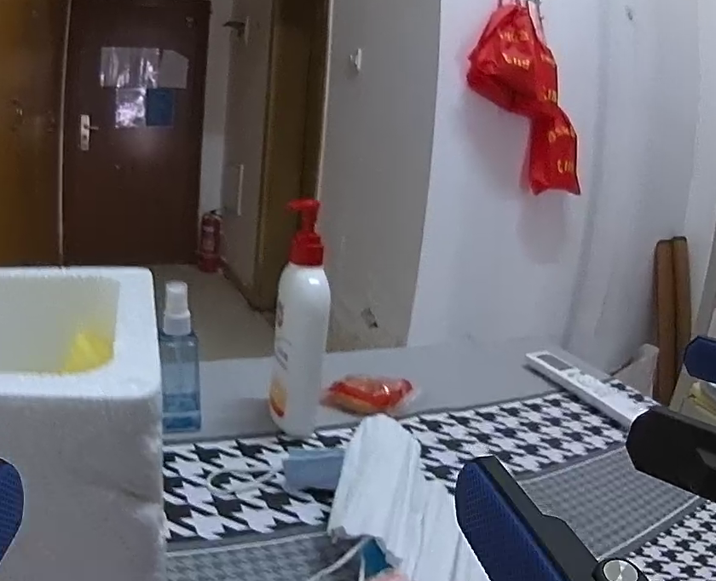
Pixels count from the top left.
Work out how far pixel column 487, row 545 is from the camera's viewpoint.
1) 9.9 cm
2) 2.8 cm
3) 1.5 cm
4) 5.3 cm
1) 9.9 cm
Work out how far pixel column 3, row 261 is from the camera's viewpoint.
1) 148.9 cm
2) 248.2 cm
1) 148.9 cm
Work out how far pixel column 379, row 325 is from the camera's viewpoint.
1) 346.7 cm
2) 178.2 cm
2) 178.2 cm
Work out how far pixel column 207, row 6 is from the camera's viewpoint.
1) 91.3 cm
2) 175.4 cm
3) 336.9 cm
3) 336.9 cm
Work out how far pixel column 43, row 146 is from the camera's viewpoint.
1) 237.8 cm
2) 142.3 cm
1) 237.8 cm
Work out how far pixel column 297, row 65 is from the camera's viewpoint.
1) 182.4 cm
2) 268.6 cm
2) 268.6 cm
